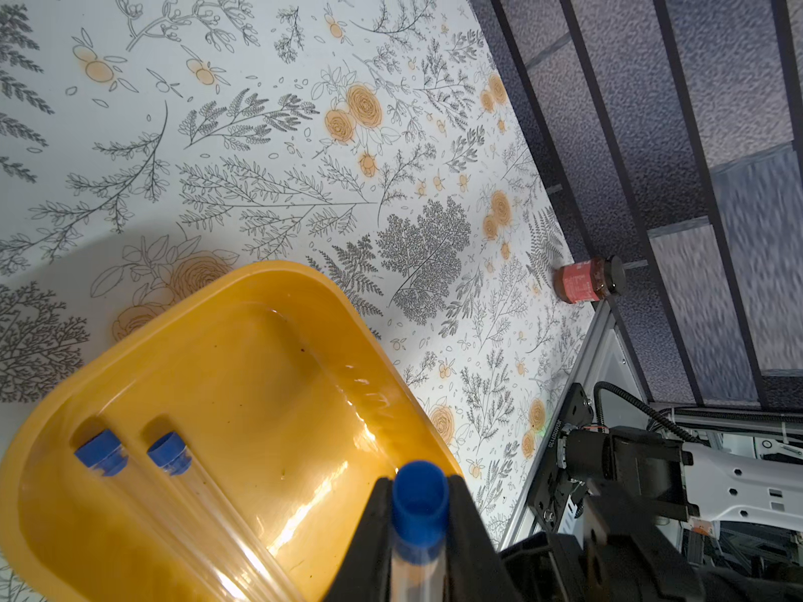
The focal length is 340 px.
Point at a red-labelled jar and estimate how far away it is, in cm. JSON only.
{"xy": [585, 281], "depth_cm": 48.1}
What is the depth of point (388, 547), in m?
0.074
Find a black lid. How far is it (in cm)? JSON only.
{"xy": [615, 277], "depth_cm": 46.6}
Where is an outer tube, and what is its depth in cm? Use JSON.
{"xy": [421, 487], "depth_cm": 8.3}
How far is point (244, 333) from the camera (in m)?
0.231
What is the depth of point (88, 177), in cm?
19.0
